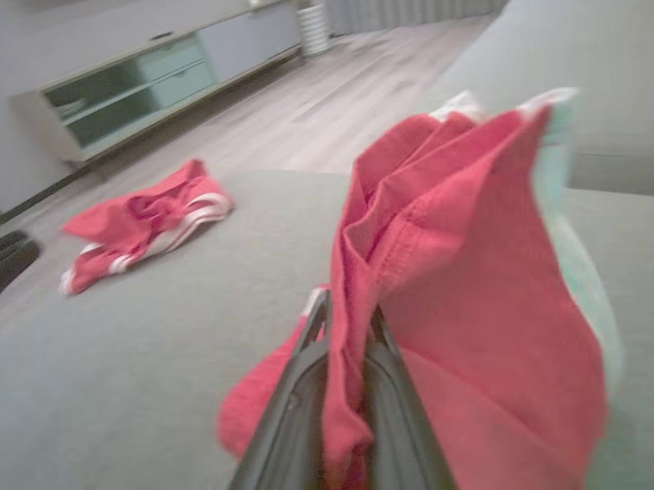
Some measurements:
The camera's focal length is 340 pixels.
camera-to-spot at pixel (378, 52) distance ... 274 cm
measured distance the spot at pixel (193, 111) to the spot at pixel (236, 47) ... 57 cm
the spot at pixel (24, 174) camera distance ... 186 cm
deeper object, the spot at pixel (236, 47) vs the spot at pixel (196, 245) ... the spot at pixel (236, 47)
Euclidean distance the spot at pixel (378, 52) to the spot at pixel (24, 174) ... 250 cm
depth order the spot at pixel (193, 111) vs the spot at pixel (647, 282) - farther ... the spot at pixel (193, 111)
